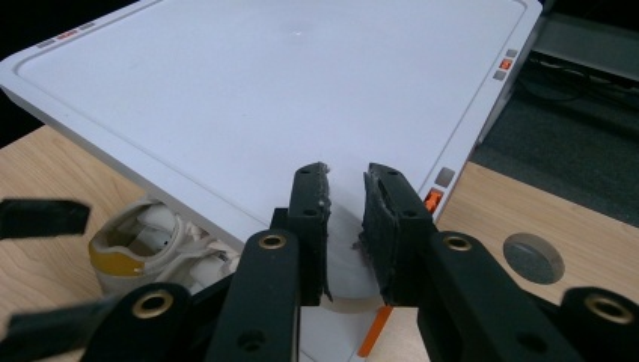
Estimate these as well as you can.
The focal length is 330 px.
The spot at (498, 234) and the spot at (475, 121): which is further from the camera? Answer in a sentence.
Answer:
The spot at (498, 234) is further away.
depth from camera for the grey round plug at (534, 257)
Round it. Tell me briefly.
Answer:
Maybe 29 cm.
How far off is the spot at (285, 267) from whoever took this picture? Round it. Answer in a sentence.
Answer:
It's roughly 6 cm from the lens.
How far off is the spot at (577, 153) from whoever took this picture? Round it. Tell me briefly.
Answer:
124 cm or so.
